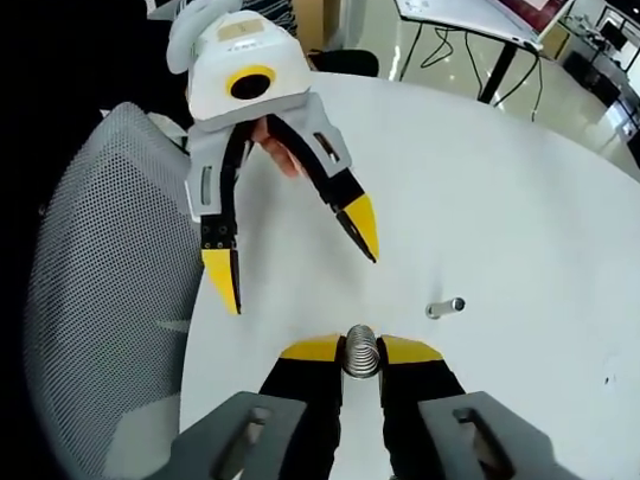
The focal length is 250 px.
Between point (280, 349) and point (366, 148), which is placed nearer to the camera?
point (280, 349)

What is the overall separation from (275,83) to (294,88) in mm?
13

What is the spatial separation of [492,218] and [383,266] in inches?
6.48

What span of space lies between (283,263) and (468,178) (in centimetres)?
26.4

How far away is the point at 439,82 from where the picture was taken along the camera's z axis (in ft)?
4.195

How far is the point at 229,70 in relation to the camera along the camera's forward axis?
0.321 ft

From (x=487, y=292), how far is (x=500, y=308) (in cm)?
2.7

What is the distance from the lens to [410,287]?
0.793ft

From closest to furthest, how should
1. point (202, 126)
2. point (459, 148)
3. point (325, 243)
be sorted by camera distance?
point (202, 126)
point (325, 243)
point (459, 148)

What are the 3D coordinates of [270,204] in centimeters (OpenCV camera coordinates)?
(-5.8, -4.1, 28.9)

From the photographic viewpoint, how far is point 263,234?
0.899ft

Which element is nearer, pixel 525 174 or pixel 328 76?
pixel 525 174

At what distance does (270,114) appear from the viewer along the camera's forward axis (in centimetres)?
15.5

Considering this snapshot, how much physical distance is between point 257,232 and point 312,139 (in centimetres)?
14.4

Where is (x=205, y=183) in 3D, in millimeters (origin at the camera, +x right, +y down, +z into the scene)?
(-75, -36, 149)

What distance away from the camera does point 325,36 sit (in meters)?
1.366

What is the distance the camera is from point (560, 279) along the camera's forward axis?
0.227m

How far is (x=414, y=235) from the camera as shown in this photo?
0.870ft

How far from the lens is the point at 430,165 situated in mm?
303

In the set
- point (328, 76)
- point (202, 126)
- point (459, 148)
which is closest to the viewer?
point (202, 126)

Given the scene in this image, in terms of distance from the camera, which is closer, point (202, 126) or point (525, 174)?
point (202, 126)

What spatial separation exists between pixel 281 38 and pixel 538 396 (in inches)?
16.15

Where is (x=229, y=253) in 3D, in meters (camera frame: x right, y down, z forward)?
(-0.059, 0.008, 0.155)
